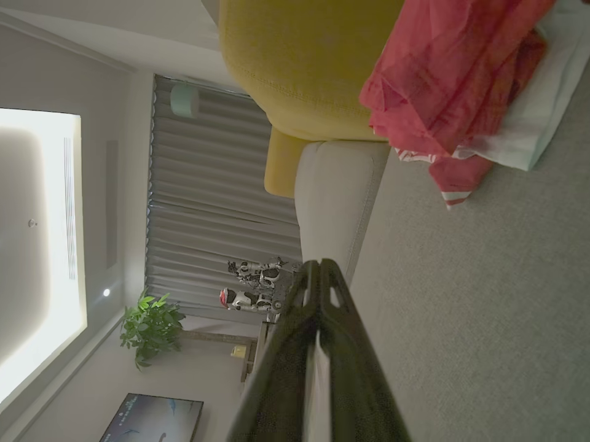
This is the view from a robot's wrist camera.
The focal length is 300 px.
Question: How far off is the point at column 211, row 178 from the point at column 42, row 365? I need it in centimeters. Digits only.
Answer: 251.4

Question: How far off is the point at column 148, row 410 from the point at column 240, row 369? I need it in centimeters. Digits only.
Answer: 97.3

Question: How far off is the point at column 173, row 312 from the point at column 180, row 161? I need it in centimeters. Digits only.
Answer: 179.8

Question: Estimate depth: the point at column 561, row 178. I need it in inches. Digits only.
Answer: 5.7

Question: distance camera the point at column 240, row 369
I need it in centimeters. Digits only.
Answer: 334.4

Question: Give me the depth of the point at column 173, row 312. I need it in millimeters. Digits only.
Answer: 3476

